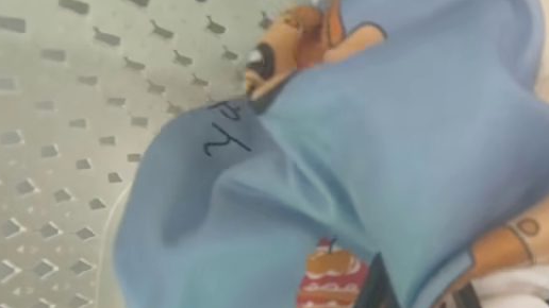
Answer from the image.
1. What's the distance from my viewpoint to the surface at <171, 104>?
The depth is 150 mm.
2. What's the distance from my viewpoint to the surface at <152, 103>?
The depth is 149 mm.
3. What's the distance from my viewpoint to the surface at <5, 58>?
The depth is 118 mm.
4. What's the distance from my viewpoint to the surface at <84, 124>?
The depth is 147 mm.
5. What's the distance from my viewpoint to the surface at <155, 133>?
The depth is 162 mm.
